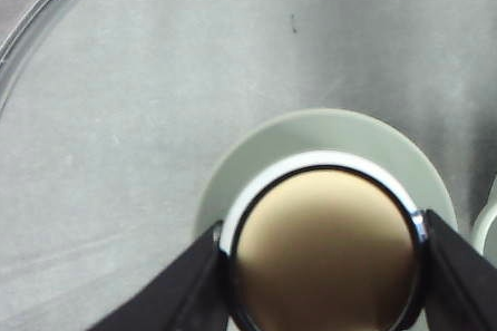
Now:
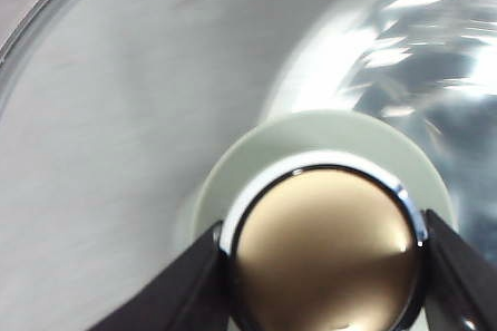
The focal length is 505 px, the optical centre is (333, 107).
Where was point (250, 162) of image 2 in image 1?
moved
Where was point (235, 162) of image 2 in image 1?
moved
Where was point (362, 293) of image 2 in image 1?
moved
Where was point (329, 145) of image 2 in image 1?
moved
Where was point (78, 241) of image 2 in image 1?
hidden
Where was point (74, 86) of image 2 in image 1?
[299, 52]
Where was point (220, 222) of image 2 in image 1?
on the gripper
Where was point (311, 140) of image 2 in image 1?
moved
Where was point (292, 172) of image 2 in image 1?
moved
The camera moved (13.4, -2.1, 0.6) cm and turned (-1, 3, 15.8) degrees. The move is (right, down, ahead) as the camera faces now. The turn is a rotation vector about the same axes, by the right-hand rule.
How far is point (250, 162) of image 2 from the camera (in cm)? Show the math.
Same point in image 1: it moved, so can't triangulate
Depth: about 12.5 cm
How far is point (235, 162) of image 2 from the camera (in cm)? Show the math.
Same point in image 1: it moved, so can't triangulate
Depth: about 12.7 cm
